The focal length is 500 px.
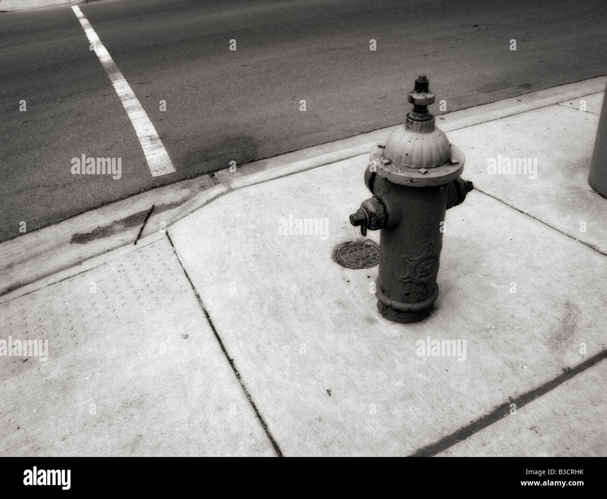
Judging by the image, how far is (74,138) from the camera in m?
6.14

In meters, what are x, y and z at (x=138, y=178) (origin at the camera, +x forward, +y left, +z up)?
(5.25, 1.73, 0.74)

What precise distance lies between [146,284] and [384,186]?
6.32 feet

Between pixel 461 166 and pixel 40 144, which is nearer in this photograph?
pixel 461 166

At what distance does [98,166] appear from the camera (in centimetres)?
555

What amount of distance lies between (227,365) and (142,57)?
7.85m

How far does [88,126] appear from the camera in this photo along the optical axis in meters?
6.44

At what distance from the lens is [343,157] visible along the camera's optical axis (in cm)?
489

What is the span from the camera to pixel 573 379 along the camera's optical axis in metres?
2.60

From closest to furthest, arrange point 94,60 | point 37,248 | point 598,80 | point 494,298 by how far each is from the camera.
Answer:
point 494,298 < point 37,248 < point 598,80 < point 94,60

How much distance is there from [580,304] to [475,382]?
94cm

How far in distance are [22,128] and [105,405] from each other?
5262 millimetres

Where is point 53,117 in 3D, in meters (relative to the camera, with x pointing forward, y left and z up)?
(6.79, 3.38, 1.79)

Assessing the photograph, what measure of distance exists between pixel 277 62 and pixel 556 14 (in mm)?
6182

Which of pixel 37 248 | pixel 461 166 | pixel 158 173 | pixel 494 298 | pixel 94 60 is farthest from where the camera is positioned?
pixel 94 60

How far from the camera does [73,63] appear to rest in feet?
29.4

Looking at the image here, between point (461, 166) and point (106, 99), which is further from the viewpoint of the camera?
point (106, 99)

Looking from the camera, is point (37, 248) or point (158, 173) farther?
point (158, 173)

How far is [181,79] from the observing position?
7.83 m

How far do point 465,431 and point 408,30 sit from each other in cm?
892

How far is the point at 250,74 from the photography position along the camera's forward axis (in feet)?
25.7

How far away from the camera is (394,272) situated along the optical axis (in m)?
2.82

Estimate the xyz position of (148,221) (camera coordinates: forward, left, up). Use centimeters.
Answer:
(453, 140, 26)
